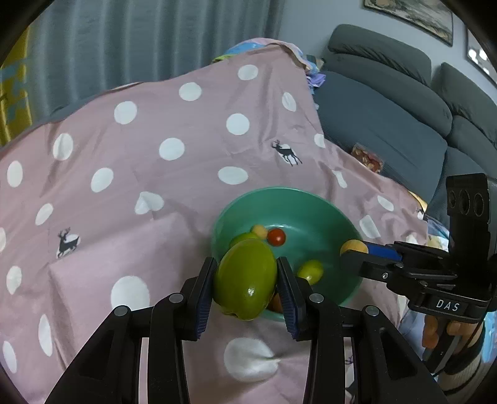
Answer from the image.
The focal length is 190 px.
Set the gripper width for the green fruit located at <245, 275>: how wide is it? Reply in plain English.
Somewhere near 3.3 cm.
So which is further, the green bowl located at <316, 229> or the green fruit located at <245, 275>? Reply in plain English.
That's the green bowl.
